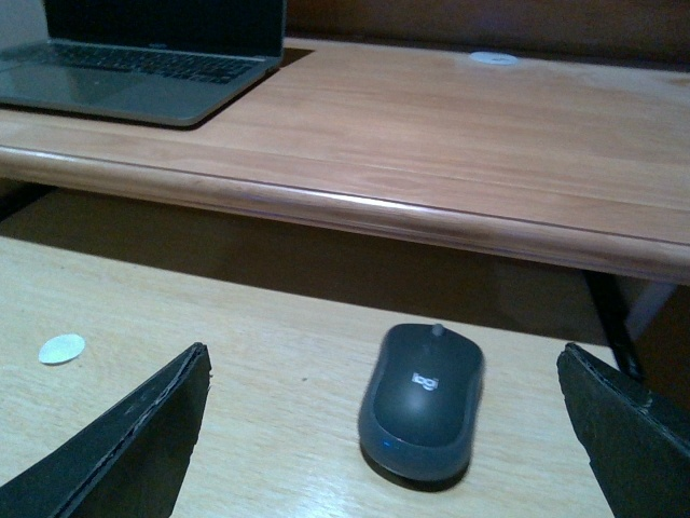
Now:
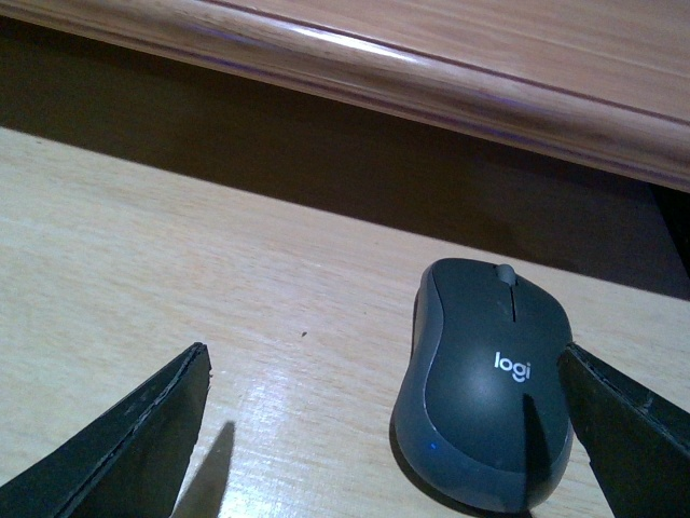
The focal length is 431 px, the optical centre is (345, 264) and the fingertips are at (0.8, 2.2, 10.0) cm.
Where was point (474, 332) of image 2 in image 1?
[405, 363]
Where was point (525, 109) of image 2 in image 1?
[432, 223]
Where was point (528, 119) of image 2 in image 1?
[436, 228]
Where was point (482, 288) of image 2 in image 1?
[415, 339]
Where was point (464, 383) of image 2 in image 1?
[395, 394]
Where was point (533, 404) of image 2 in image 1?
[438, 403]
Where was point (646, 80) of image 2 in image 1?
[515, 196]
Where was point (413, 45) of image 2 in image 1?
[358, 193]
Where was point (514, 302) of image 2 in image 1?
[435, 344]
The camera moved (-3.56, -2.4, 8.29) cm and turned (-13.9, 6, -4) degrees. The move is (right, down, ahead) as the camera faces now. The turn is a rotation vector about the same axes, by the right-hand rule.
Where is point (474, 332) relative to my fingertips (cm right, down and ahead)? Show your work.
Same point in image 1: (405, 363)
Lens distortion: small
Without the rotation = (405, 363) rotated by (13.9, -6, 4) degrees = (355, 259)
Parallax in x = 355 − 474 = -119 px
Pixels from centre = 355 − 345 = 10 px
Depth = (focal length × move right − pixels from centre × move ahead) ÷ parallax = (431 × (-3.56) − 10 × 8.29) ÷ (-119) = (-1534.36 − 82.9) ÷ (-119) = -1617.26 ÷ (-119) = 13.6 cm
Right of the camera = (x − centre x) × depth ÷ focal length = (474 − 345) × 13.6 ÷ 431 = 4.1 cm
Down from the camera = (y − centre y) × depth ÷ focal length = (332 − 264) × 13.6 ÷ 431 = 2.1 cm
From the fingertips = (right, down, depth) − fingertips = (4.1, 2.1, 13.6) − (0.8, 2.2, 10.0) = (3.3, -0.1, 3.6) cm
Would the fingertips close on that exact spot? no
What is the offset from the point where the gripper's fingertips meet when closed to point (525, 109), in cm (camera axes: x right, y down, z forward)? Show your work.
Same point in image 1: (432, 223)
Lens distortion: small
Without the rotation = (432, 223) rotated by (13.9, -6, 4) degrees = (395, 119)
Parallax in x = 395 − 525 = -130 px
Pixels from centre = 395 − 345 = 50 px
Depth = (focal length × move right − pixels from centre × move ahead) ÷ parallax = (431 × (-3.56) − 50 × 8.29) ÷ (-130) = (-1534.36 − 414.5) ÷ (-130) = -1948.86 ÷ (-130) = 15.0 cm
Right of the camera = (x − centre x) × depth ÷ focal length = (525 − 345) × 15.0 ÷ 431 = 6.3 cm
Down from the camera = (y − centre y) × depth ÷ focal length = (109 − 264) × 15.0 ÷ 431 = -5.4 cm
From the fingertips = (right, down, depth) − fingertips = (6.3, -5.4, 15.0) − (0.8, 2.2, 10.0) = (5.5, -7.6, 5.0) cm
Would the fingertips close on that exact spot? no
